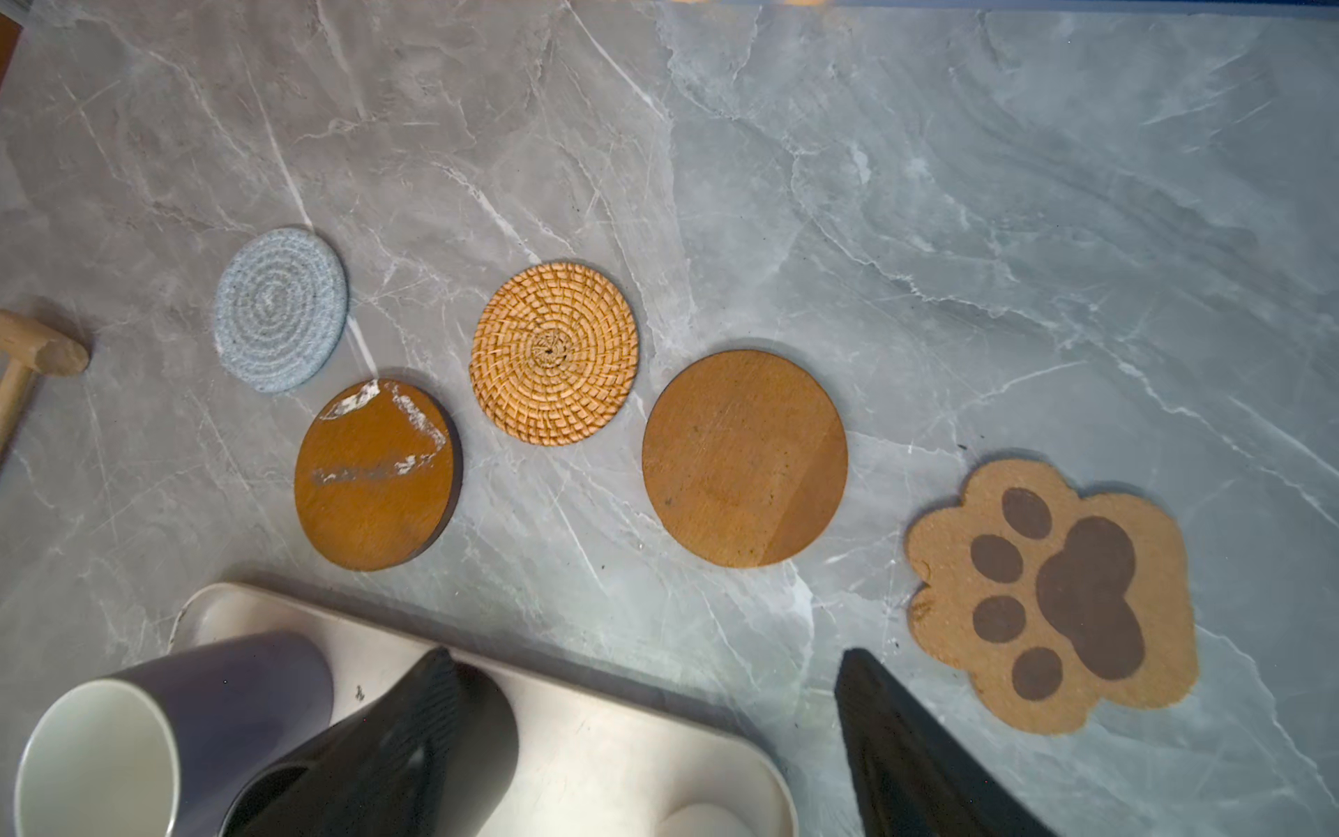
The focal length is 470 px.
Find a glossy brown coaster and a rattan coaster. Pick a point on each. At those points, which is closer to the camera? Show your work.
Glossy brown coaster: at (746, 437), depth ≈ 25.5 cm
Rattan coaster: at (555, 335), depth ≈ 28.7 cm
Comparison: 25.5 < 28.7
Closer to the camera: glossy brown coaster
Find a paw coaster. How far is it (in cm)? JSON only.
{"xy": [1053, 600], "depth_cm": 22.6}
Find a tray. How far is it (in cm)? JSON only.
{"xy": [616, 762], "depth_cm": 25.1}
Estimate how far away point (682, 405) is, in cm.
26.3
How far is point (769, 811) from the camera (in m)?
0.234
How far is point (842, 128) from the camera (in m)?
0.281
